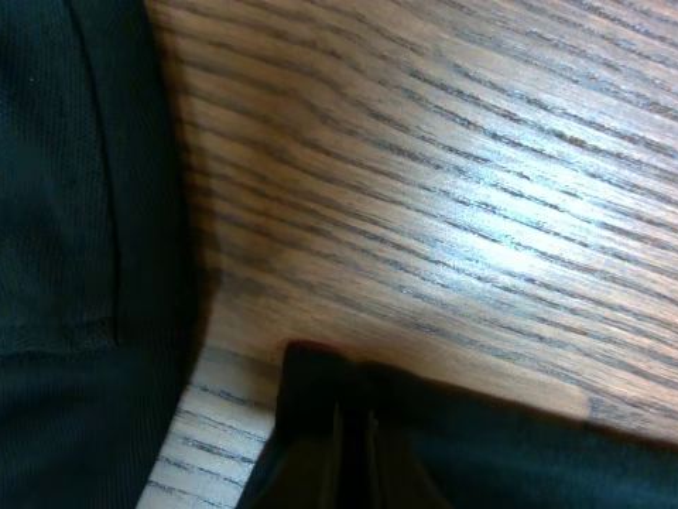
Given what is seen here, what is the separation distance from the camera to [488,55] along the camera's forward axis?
86mm

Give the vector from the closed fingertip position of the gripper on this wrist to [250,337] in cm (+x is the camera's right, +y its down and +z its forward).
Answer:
(-2.1, -1.7, 0.2)

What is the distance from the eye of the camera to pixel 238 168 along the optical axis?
3.60 inches

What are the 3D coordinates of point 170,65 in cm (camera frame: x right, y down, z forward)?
(-3.2, -3.6, 8.9)

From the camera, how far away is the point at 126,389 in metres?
0.094

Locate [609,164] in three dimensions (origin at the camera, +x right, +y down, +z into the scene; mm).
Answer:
(53, -18, 88)

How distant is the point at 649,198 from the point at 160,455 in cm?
11.7

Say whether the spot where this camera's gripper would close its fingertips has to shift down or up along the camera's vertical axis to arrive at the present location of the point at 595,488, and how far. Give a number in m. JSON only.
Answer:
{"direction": "down", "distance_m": 0.018}

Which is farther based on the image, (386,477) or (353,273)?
(353,273)

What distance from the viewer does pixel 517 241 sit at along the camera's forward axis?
0.091 m

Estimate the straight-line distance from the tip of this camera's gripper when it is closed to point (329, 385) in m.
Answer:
0.008

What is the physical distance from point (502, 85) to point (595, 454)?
0.081 metres

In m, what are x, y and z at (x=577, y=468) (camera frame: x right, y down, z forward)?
(0.052, 0.047, 0.098)

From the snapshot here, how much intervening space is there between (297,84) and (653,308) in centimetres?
8.6

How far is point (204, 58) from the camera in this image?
0.088 metres

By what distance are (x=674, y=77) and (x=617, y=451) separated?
0.078 metres

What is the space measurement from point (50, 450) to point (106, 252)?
0.153ft

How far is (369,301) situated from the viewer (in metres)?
0.095

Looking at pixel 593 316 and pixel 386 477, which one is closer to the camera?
pixel 386 477

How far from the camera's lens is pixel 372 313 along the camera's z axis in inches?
3.77

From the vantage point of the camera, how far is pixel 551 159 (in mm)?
88

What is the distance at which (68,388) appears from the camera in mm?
94

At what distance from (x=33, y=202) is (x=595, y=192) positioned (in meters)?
0.106

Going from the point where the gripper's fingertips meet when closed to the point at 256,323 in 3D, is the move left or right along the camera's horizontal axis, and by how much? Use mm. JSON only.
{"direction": "left", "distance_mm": 20}

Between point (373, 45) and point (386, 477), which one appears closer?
point (386, 477)
